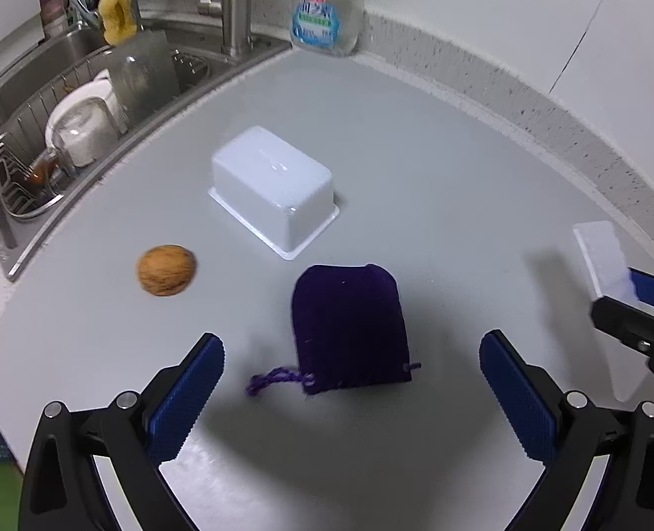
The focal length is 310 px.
point column 511, row 126 range from camera: 294mm
3D distance between point column 289, row 475 and point column 511, row 126: 402mm
farther item, point column 220, row 61 vs point column 181, row 425: point column 220, row 61
point column 130, row 178 z distance from camera: 198mm
distance camera to point column 289, row 475: 129mm
